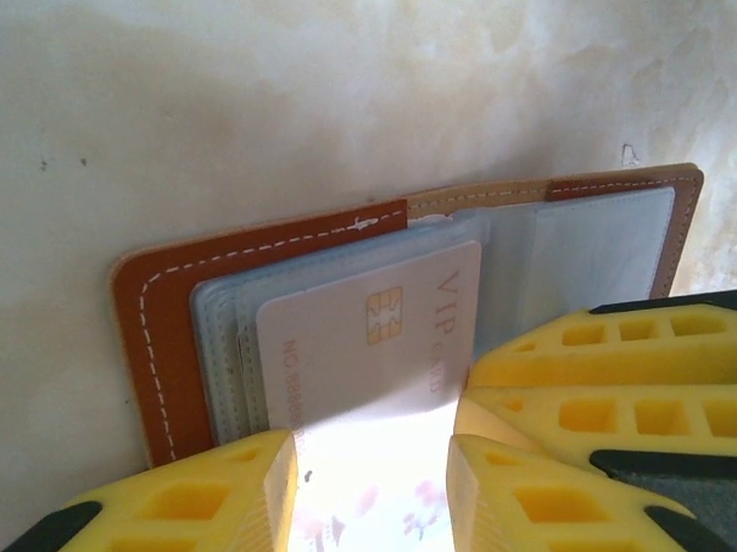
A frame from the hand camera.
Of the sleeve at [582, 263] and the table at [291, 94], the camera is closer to the table.
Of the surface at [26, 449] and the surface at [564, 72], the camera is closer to the surface at [26, 449].
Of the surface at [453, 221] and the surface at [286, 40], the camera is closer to the surface at [286, 40].
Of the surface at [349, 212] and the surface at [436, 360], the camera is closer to the surface at [349, 212].
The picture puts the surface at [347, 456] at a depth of 10.4 centimeters.
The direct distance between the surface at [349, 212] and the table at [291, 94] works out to 2.3 centimeters.
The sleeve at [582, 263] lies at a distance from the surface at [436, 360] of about 5.2 centimeters.
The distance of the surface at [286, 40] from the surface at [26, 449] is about 7.5 centimeters.
